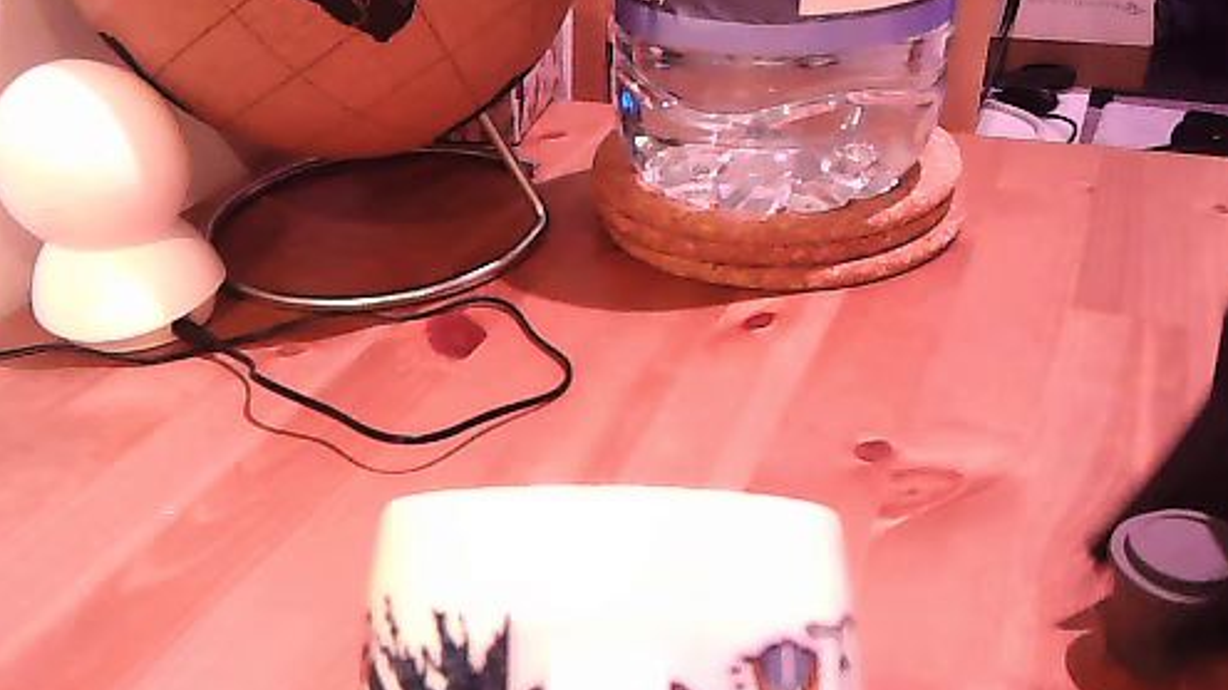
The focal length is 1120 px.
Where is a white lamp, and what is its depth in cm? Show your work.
Position in the image: (90, 165)
Opposite edges: (27, 229), (187, 176)
Size in pixels = √((187 − 27)² + (229 − 176)²) = 169 px
Actual size ≈ 7.1 cm
Depth = focal length × actual size / size in pixels = 1120 × 7.1 / 169 = 47.1 cm
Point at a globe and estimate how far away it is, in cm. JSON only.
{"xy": [338, 13], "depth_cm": 44.1}
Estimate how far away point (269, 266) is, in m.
0.583
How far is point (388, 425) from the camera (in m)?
0.459
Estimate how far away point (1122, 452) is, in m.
0.416
